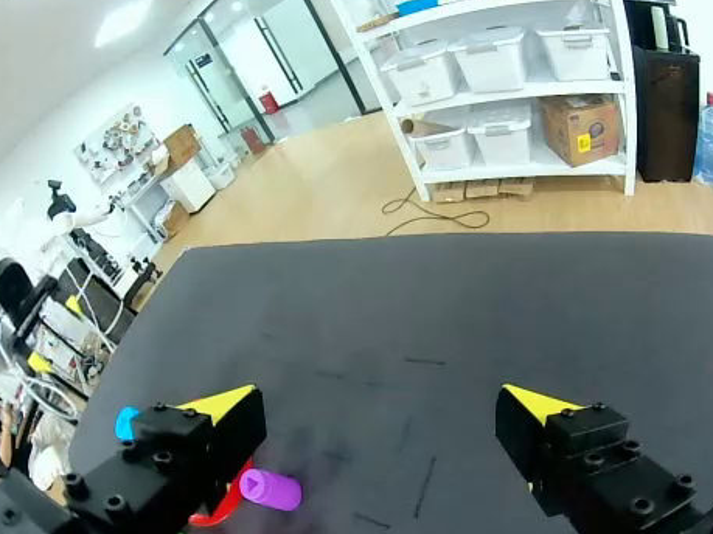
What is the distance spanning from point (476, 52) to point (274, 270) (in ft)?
3.65

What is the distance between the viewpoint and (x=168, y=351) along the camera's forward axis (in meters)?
0.54

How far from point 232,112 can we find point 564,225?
188.58 inches

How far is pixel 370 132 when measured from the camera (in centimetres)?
292.1

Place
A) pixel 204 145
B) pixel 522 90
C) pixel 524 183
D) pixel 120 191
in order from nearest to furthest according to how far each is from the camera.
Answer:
1. pixel 522 90
2. pixel 524 183
3. pixel 120 191
4. pixel 204 145

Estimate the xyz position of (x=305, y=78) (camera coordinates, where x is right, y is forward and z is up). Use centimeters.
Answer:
(-72.5, 375.7, 245.9)

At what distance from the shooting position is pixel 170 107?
3848 millimetres

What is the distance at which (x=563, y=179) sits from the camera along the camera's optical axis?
4.536 ft

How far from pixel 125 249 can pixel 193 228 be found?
1.20 meters

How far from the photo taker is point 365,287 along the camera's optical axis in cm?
41.7

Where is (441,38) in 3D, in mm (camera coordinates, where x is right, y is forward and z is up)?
(413, 1389, 1224)

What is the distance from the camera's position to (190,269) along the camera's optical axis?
2.396ft

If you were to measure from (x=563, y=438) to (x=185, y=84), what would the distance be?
18.066 ft

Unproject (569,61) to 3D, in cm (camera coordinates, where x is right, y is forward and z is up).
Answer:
(78.2, 87.4, 80.8)

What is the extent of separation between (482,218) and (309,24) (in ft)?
11.08

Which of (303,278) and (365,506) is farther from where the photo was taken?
(303,278)

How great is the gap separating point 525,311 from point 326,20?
395.9cm

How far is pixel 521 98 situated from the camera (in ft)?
4.28

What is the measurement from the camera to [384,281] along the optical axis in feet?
1.34

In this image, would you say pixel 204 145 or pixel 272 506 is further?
pixel 204 145

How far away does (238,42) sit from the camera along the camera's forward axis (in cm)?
363.0

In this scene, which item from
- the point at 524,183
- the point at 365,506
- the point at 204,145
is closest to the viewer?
the point at 365,506

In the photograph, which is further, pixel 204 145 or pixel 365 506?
pixel 204 145
